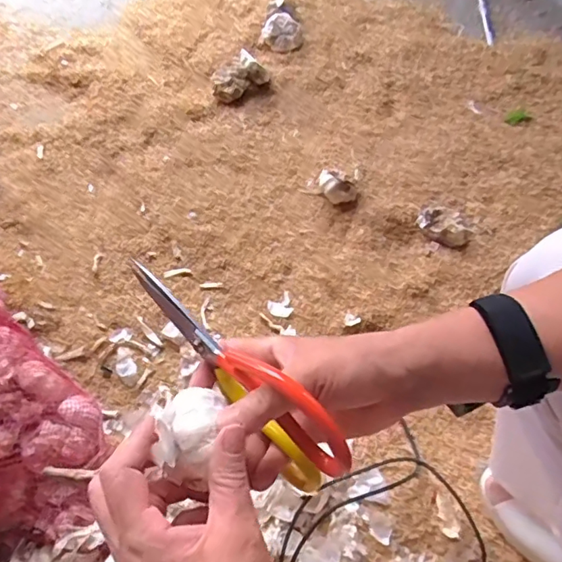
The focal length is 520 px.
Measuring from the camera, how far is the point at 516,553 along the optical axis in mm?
638

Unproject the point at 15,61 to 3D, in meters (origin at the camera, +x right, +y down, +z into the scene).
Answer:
(-0.580, -0.480, 1.115)

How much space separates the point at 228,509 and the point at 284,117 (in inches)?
33.02

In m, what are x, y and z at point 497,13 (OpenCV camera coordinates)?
(0.488, -0.604, 1.165)

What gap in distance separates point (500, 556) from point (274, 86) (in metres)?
0.853

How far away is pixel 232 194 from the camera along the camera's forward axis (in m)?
0.911

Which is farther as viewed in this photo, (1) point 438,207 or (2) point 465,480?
(1) point 438,207

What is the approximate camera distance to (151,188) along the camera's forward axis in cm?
91.1

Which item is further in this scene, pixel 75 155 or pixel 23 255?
pixel 75 155

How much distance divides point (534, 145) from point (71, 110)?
0.892 metres

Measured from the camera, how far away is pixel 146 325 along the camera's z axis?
0.797 m

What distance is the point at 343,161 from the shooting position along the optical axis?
93.2cm

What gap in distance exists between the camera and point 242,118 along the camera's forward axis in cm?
98.7

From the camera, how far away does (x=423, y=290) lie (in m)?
0.799

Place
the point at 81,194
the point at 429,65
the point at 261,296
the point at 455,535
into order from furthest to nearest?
the point at 429,65, the point at 81,194, the point at 261,296, the point at 455,535

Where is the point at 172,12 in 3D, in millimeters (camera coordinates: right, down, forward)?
(-240, -594, 1135)

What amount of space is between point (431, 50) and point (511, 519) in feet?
2.880

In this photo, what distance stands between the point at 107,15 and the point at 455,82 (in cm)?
77.5

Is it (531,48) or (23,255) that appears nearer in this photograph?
(23,255)

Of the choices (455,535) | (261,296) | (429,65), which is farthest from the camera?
(429,65)

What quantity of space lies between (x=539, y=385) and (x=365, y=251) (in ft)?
1.746

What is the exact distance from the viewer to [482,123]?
97.9cm

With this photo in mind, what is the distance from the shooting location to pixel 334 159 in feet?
3.064
